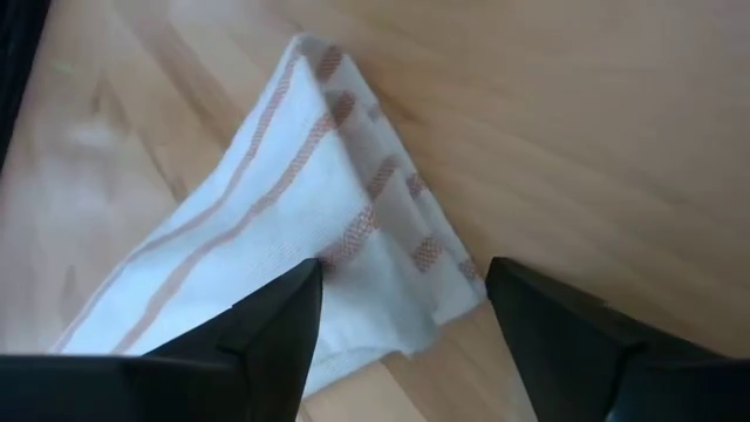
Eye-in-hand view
do i go right to grab the cloth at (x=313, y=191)? No.
Where is the cloth vertically relative to where my hand is pointing, in the wrist camera image in cm? Leave out the unit. Positive means up. 1.8
What's the forward offset of the cloth from the fingertips along the tool axis in cm? Leave out the unit. 2.8
